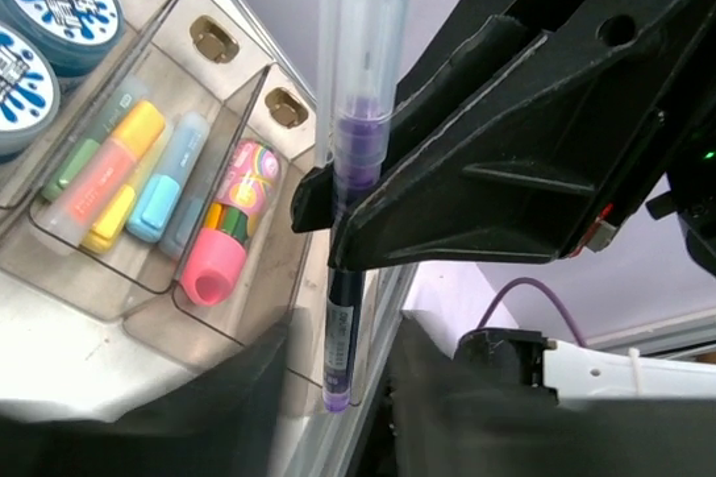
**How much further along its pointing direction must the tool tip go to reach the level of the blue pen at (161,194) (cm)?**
16.8 cm

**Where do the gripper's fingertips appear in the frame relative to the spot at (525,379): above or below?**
above

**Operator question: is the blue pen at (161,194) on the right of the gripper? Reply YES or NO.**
NO

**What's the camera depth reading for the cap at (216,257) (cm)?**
33.0 cm

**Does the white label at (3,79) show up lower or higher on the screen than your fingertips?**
higher

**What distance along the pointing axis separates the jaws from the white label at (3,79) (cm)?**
12.9 cm

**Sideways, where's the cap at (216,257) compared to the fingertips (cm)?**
9.2 cm to the left

